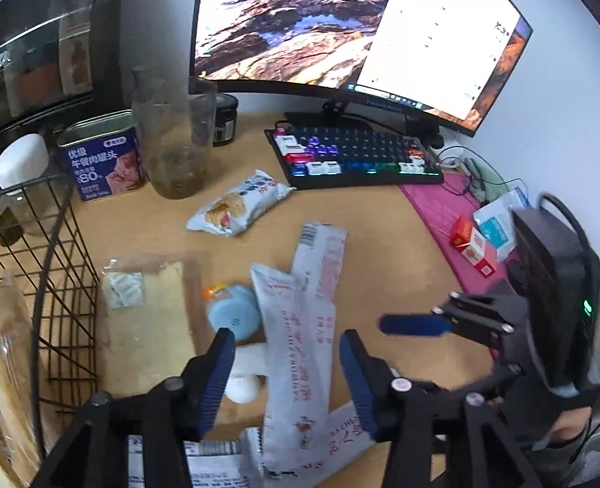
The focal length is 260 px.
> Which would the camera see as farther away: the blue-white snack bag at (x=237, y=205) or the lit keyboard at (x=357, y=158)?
The lit keyboard is deeper.
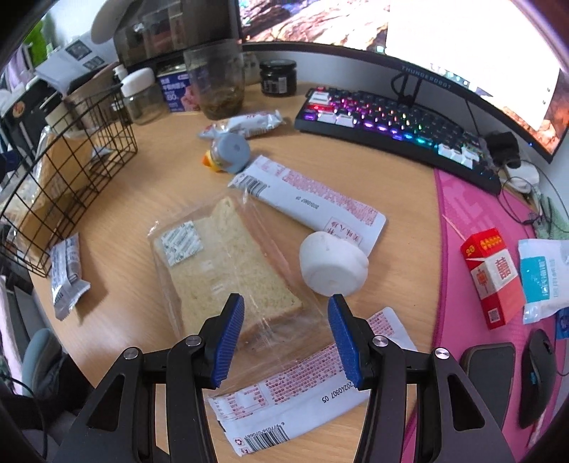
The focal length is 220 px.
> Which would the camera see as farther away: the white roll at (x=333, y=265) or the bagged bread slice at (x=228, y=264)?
The bagged bread slice is deeper.
